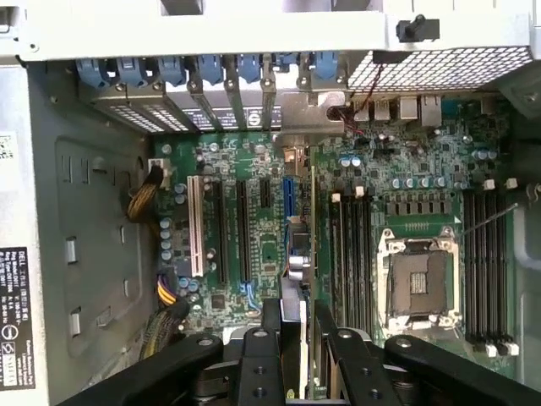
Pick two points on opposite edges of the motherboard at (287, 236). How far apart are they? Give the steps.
Real size ≈ 31.7 cm
Edges: (159, 236), (511, 238)
Size in pixels = sqrt((511 - 159)^2 + (238 - 236)^2) = 352 px
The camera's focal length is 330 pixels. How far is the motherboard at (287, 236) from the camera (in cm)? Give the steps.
Depth = focal length * real size / size in pixels = 330 * 31.7 / 352 = 29.7 cm
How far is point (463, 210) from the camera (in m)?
0.30
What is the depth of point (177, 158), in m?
0.29
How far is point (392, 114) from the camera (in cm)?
28.3
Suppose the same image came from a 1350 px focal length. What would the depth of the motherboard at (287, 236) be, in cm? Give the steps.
Depth = focal length * real size / size in pixels = 1350 * 31.7 / 352 = 121.6 cm
